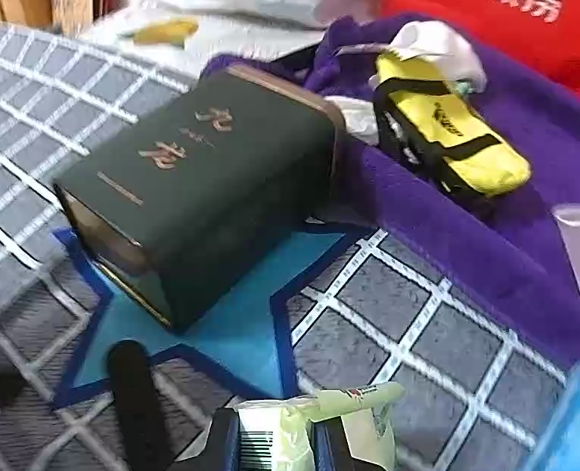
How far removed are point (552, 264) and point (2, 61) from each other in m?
0.497

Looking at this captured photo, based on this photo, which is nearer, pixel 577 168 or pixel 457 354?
pixel 457 354

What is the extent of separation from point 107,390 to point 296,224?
4.86 inches

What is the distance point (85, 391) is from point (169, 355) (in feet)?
0.135

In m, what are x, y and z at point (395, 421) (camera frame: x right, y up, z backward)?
(0.045, -0.076, -0.179)

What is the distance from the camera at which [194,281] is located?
188 millimetres

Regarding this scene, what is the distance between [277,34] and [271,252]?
0.268 m

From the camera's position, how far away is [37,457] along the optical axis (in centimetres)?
15.8

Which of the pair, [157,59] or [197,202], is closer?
[197,202]

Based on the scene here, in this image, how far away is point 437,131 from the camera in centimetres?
24.7

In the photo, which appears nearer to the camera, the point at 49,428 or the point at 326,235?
the point at 49,428

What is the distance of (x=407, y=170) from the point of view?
0.732ft

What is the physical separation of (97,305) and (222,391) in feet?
0.260

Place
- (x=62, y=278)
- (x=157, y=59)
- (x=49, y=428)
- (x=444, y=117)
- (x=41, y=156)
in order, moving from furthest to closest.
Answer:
(x=157, y=59), (x=41, y=156), (x=444, y=117), (x=62, y=278), (x=49, y=428)

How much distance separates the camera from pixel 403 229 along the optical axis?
234 mm

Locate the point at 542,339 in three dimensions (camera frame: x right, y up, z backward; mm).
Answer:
(122, -46, -197)

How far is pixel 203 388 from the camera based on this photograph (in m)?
0.186

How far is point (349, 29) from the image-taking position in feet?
1.084

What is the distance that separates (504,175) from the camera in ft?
0.761

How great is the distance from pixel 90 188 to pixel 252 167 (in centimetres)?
6.8

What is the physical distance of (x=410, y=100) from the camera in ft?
0.811

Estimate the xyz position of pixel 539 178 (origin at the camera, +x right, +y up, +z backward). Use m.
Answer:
(0.169, 0.044, -0.284)

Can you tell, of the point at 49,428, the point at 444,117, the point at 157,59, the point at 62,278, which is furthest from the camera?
the point at 157,59
